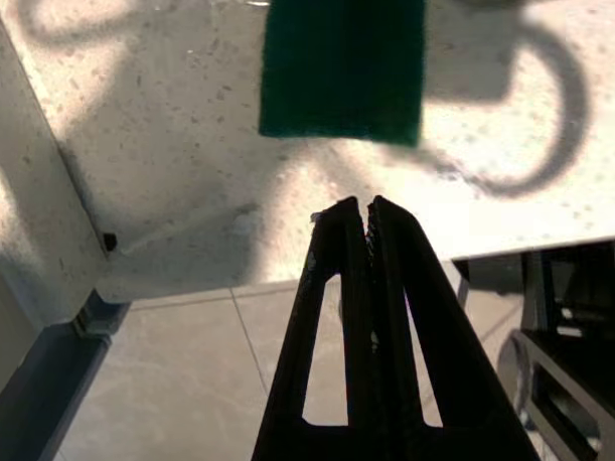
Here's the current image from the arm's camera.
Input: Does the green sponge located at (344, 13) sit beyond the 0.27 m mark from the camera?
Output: no
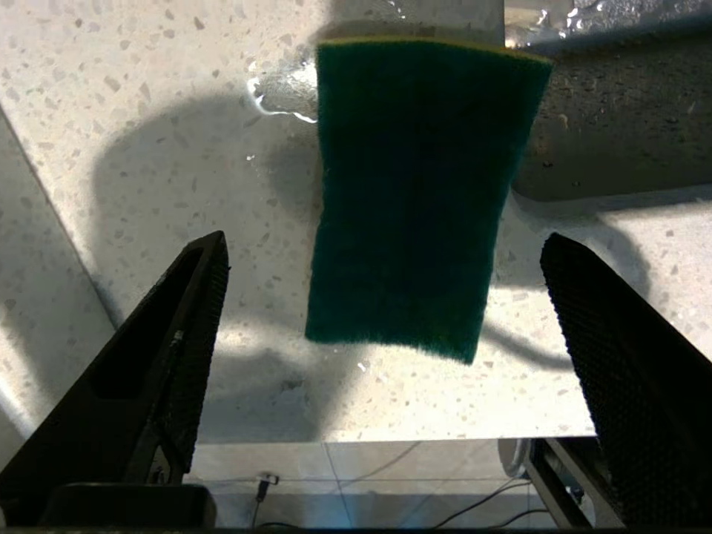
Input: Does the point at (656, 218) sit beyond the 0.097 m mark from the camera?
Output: yes
